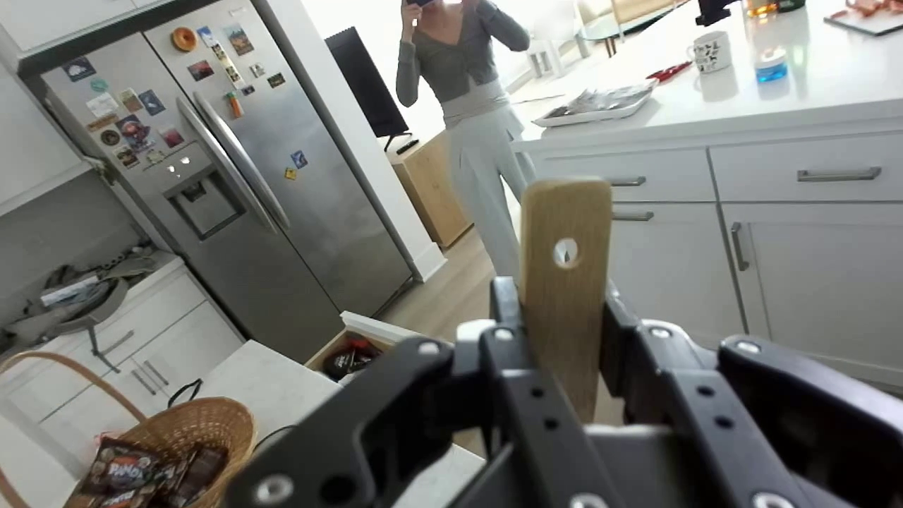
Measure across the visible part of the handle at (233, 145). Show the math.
True size ≈ 68.2 cm
Edges: (197, 92), (288, 228)
Apparent size = sqrt((288 - 197)^2 + (228 - 92)^2) = 164 px
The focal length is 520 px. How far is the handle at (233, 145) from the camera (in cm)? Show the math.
Depth = focal length * true size / apparent size = 520 * 68.2 / 164 = 216.2 cm
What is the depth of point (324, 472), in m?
0.084
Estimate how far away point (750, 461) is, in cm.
7.8
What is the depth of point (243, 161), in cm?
227.1
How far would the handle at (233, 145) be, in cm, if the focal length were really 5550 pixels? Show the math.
Depth = focal length * true size / apparent size = 5550 * 68.2 / 164 = 2308.0 cm
